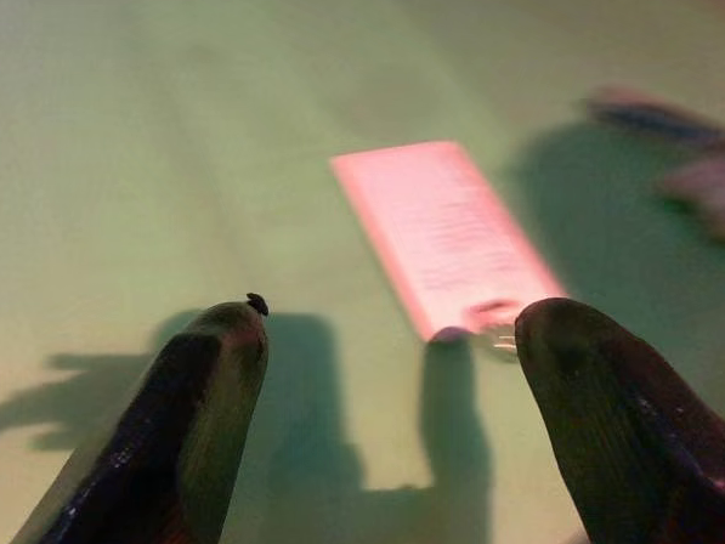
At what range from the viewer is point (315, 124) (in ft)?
0.61

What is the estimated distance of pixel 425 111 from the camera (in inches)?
8.15

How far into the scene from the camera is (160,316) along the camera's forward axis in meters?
0.13

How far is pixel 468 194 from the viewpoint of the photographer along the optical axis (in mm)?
185

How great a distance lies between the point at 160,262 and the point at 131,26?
0.11 m

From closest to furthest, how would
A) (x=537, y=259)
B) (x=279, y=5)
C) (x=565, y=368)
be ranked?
(x=565, y=368) < (x=537, y=259) < (x=279, y=5)

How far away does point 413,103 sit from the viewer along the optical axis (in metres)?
0.21

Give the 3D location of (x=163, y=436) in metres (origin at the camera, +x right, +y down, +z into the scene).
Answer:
(-0.025, 0.020, 0.060)

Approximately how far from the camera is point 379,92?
0.21 metres

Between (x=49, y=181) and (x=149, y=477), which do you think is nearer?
(x=149, y=477)

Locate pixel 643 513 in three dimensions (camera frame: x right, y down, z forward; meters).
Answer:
(0.037, 0.031, 0.064)

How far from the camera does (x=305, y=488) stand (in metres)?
0.12

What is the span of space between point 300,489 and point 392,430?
29 millimetres

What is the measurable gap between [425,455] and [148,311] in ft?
0.27

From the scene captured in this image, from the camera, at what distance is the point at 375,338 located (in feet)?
0.47

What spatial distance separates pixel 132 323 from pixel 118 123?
75 millimetres

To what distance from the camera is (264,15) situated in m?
0.21

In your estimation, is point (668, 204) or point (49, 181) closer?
point (49, 181)

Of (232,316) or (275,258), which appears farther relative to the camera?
(275,258)

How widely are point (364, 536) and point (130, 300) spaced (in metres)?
0.09

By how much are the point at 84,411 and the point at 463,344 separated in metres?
0.10

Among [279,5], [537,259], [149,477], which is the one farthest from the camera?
[279,5]

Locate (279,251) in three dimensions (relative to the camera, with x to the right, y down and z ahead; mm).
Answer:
(-25, -6, 152)
